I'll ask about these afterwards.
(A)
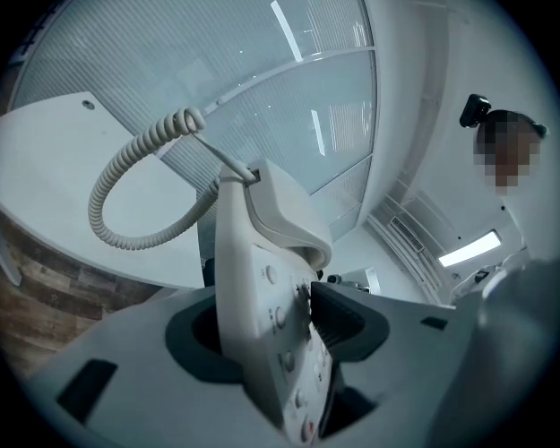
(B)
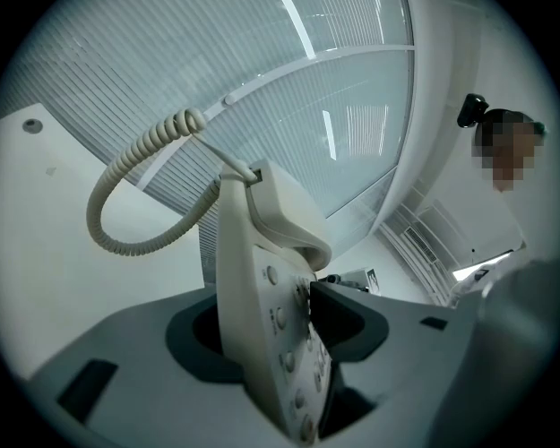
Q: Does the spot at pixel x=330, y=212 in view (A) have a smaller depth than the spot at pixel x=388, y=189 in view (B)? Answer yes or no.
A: No.
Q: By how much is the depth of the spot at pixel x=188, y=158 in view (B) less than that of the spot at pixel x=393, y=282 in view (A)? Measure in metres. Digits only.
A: 2.11
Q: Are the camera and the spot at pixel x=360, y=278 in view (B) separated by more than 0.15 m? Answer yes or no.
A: Yes.
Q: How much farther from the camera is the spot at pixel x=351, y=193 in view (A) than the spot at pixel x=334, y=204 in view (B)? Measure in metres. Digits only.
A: 0.65
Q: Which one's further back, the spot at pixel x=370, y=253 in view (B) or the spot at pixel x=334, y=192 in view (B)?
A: spot at pixel x=370, y=253 in view (B)
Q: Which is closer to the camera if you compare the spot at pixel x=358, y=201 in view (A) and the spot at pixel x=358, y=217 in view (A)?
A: spot at pixel x=358, y=201 in view (A)
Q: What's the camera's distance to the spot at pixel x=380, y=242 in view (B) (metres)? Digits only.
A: 2.85
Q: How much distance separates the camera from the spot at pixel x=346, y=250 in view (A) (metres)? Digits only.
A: 3.01
